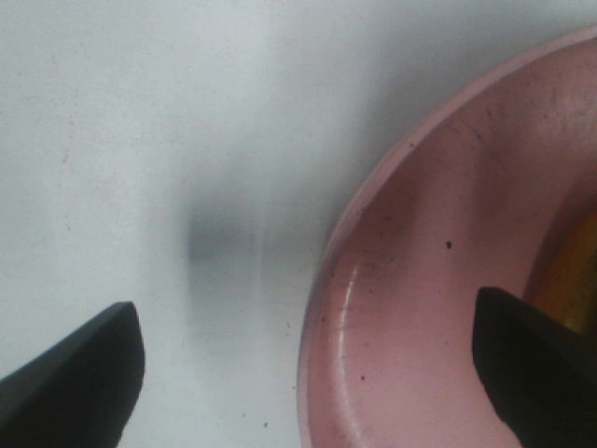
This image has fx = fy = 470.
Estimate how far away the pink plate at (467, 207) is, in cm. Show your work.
Actual size ≈ 7.1 cm
Edges: (348, 204), (544, 267)
Size in pixels = sqrt((544 - 348)^2 + (267 - 204)^2) = 206 px
Depth = focal length * actual size / size in pixels = 470 * 7.1 / 206 = 16.2 cm
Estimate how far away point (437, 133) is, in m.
0.146
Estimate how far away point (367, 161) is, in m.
0.153
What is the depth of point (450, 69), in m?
0.149
